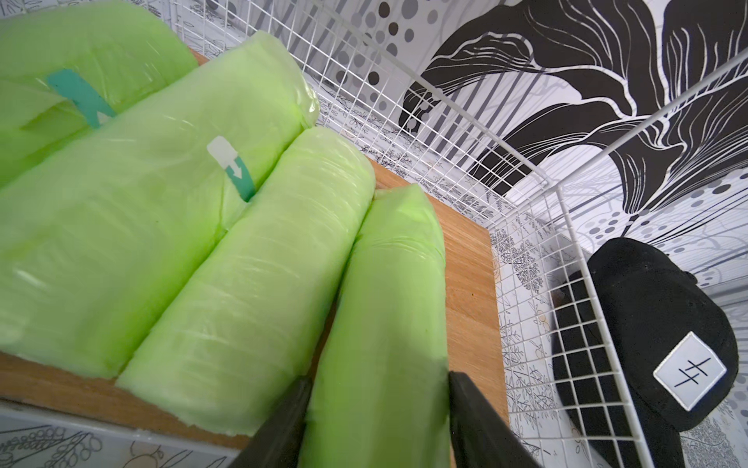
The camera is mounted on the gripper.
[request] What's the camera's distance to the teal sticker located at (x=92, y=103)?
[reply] 3.7 inches.
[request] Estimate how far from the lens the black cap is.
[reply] 9.0 inches.
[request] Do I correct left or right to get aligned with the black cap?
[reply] Right.
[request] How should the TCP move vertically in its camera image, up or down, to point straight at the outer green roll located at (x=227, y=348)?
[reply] Up.
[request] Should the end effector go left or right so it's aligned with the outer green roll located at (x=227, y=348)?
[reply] Left.
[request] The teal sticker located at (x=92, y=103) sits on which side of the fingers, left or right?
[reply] Left.
